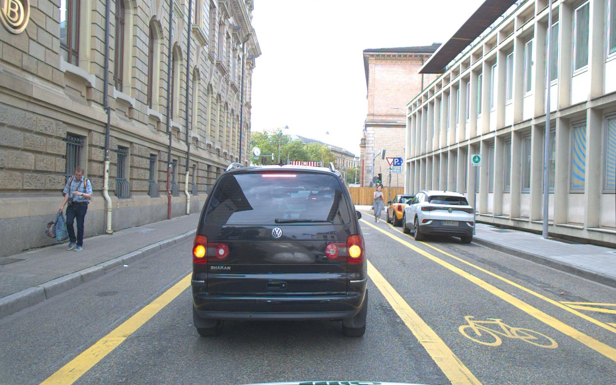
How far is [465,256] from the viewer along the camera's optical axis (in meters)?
13.1

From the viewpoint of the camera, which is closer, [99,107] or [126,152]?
[99,107]

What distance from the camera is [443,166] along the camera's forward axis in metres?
33.1

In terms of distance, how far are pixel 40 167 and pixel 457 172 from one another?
2300cm

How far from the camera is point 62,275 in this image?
27.7 feet

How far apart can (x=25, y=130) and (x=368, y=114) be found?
56128 mm

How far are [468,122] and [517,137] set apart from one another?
296 inches

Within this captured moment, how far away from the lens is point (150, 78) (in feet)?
68.7

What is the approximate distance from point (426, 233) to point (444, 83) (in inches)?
730

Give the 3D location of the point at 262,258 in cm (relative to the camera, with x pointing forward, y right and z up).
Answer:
(468, -46, -59)

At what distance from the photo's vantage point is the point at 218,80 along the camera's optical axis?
34757mm

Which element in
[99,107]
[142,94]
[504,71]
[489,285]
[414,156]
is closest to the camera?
[489,285]

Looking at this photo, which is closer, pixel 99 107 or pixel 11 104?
pixel 11 104

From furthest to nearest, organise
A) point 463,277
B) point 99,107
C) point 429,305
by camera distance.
1. point 99,107
2. point 463,277
3. point 429,305

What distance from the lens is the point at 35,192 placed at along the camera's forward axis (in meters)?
11.1

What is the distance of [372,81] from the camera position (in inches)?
2546

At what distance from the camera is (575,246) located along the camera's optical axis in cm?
1469

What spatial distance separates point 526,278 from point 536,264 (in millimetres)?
2481

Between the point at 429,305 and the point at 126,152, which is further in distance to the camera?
the point at 126,152

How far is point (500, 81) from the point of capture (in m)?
23.4

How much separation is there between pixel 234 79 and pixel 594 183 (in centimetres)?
3229

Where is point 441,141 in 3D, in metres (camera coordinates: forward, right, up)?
(33.13, 8.22, 2.93)

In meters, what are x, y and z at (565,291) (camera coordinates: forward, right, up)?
(8.59, 4.18, -1.61)
